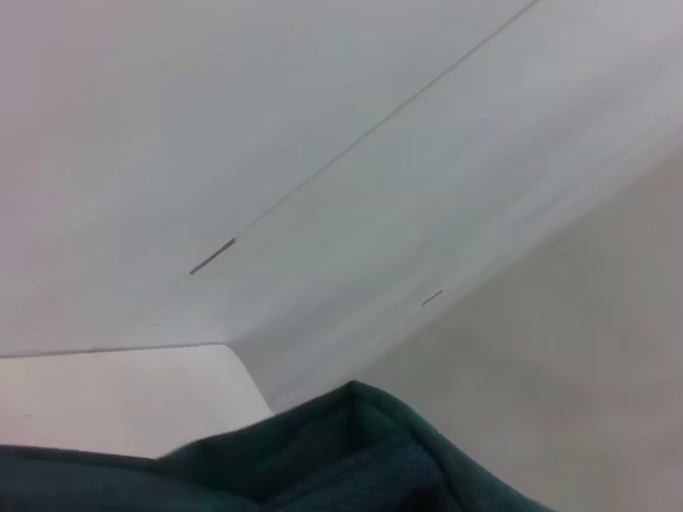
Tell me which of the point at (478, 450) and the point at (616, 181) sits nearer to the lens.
point at (616, 181)
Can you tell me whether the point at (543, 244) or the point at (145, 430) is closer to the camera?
point at (145, 430)
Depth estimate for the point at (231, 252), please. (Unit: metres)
0.59
